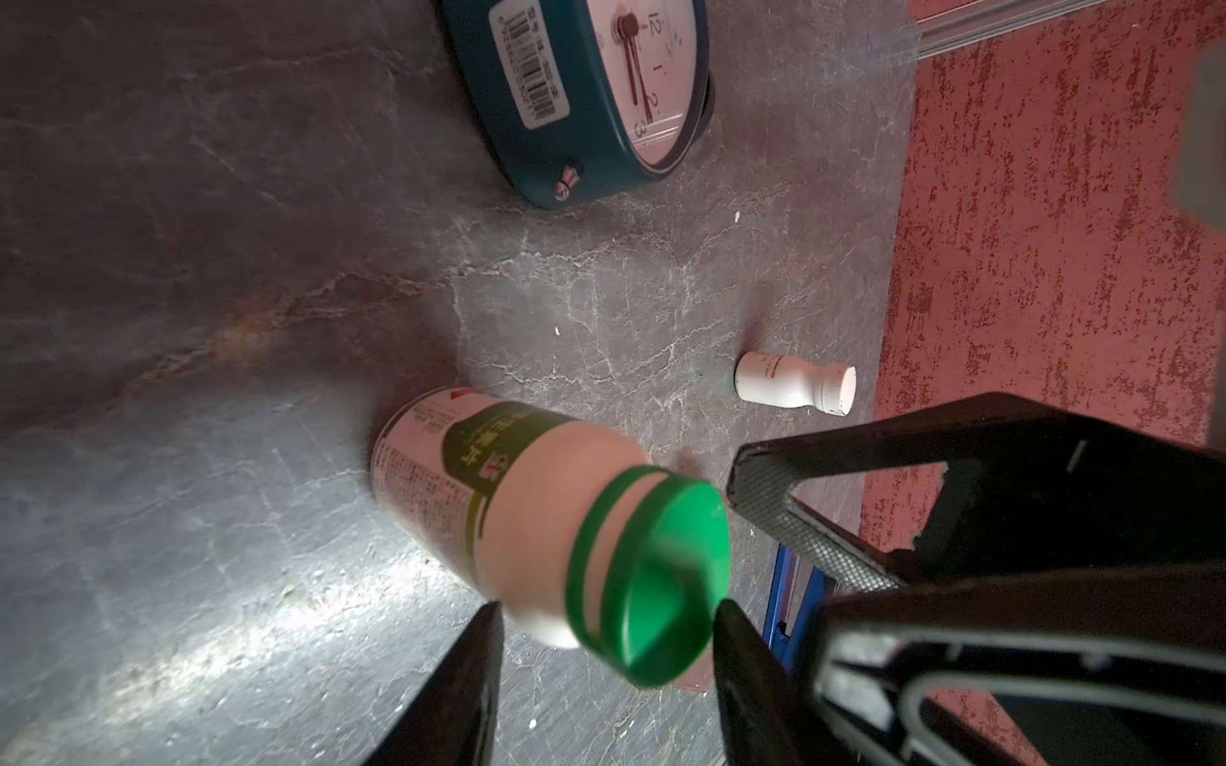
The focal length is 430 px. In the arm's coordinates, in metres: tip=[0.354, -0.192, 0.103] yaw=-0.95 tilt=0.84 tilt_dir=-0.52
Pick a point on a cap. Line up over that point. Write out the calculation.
Cap: pixel (653, 576)
Where the gripper would land: (604, 629)
Gap right in the image: about 0.000 m
Gap up in the image: about 0.017 m
Image right, in the arm's axes = (cos(yaw), sin(yaw)) = (cos(-0.95), sin(-0.95)) = (0.582, -0.813)
Image up, in the arm's axes = (-sin(yaw), cos(yaw)) = (0.813, 0.582)
Move = gap right * image right + gap up * image up = 0.000 * (0.582, -0.813) + 0.017 * (0.813, 0.582) = (0.014, 0.010) m
Goal = tip + move = (0.354, -0.192) + (0.014, 0.010) = (0.368, -0.182) m
Distance to move = sqrt(0.014^2 + 0.010^2) = 0.017 m
Lined up already (within 0.02 m)? 0.017 < 0.02, so yes
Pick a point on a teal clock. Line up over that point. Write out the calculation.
Teal clock: pixel (583, 99)
Where the gripper would land: (604, 629)
Gap right in the image: about 0.031 m, ignoring height (the point only appears left of the landing spot because of the viewpoint)
Gap up in the image: about 0.121 m
Image right, in the arm's axes = (cos(yaw), sin(yaw)) = (cos(-0.95), sin(-0.95)) = (0.582, -0.813)
Image up, in the arm's axes = (-sin(yaw), cos(yaw)) = (0.813, 0.582)
Move = gap right * image right + gap up * image up = 0.031 * (0.582, -0.813) + 0.121 * (0.813, 0.582) = (0.116, 0.045) m
Goal = tip + move = (0.354, -0.192) + (0.116, 0.045) = (0.470, -0.147) m
Distance to move = sqrt(0.116^2 + 0.045^2) = 0.124 m
Lined up already (within 0.02 m)? 0.124 >= 0.02, so no
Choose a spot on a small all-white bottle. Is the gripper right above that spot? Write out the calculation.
Small all-white bottle: pixel (792, 388)
Where the gripper would land: (604, 629)
Gap right in the image: about 0.233 m
Gap up in the image: about 0.016 m
Image right, in the arm's axes = (cos(yaw), sin(yaw)) = (cos(-0.95), sin(-0.95)) = (0.582, -0.813)
Image up, in the arm's axes = (-sin(yaw), cos(yaw)) = (0.813, 0.582)
Move = gap right * image right + gap up * image up = 0.233 * (0.582, -0.813) + 0.016 * (0.813, 0.582) = (0.149, -0.180) m
Goal = tip + move = (0.354, -0.192) + (0.149, -0.180) = (0.503, -0.372) m
Distance to move = sqrt(0.149^2 + (-0.180)^2) = 0.234 m
Lined up (within 0.02 m)? 0.234 >= 0.02, so no
